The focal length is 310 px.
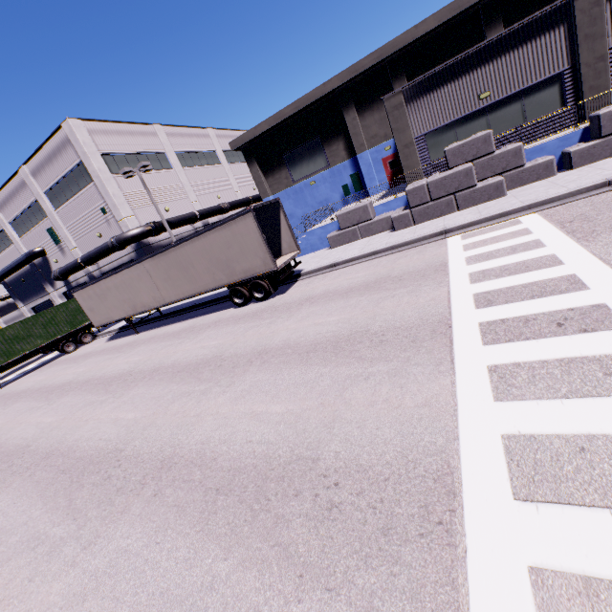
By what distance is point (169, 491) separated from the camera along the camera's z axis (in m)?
5.04

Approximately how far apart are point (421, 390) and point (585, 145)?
48.1 feet

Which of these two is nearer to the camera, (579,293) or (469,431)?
(469,431)

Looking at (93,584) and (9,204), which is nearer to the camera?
(93,584)

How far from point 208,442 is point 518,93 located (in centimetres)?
1967

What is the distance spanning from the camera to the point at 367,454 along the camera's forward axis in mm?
4176

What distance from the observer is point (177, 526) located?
4.33m

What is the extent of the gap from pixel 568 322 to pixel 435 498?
3.80m

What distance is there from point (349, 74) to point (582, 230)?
71.0 feet

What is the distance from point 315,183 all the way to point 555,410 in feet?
89.0

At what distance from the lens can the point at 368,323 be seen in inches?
309

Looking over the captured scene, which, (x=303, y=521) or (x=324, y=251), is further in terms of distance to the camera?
(x=324, y=251)

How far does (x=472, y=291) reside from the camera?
7.26 metres

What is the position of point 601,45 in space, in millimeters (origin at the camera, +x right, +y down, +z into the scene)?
(12437, -10951, 12859)

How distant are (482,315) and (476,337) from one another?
82 centimetres

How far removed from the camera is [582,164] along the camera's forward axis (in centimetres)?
1284

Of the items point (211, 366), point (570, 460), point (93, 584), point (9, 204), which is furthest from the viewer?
point (9, 204)

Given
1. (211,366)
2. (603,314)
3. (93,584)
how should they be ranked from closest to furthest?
(93,584) < (603,314) < (211,366)

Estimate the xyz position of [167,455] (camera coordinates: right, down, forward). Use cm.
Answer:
(-271, 294, 601)

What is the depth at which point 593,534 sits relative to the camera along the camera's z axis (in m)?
2.56

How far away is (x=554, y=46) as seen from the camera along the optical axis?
13.5 meters

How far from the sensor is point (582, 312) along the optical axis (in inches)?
200

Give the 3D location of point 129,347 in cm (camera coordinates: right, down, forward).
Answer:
(-968, 228, 1680)
